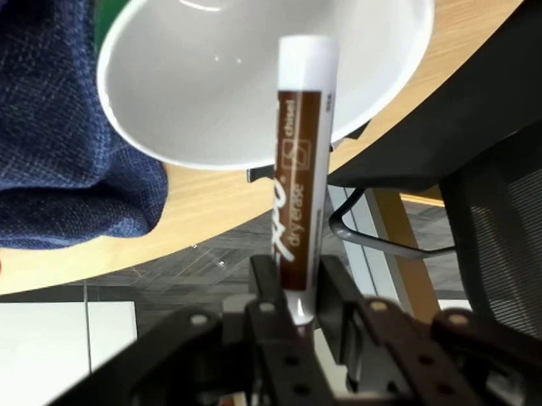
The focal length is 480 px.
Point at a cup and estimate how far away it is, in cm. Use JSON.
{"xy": [183, 97], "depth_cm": 23.6}
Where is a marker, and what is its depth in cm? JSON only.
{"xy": [299, 182], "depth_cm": 14.4}
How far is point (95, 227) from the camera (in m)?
0.386
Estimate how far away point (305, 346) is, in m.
0.103
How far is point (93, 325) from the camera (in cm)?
375.7
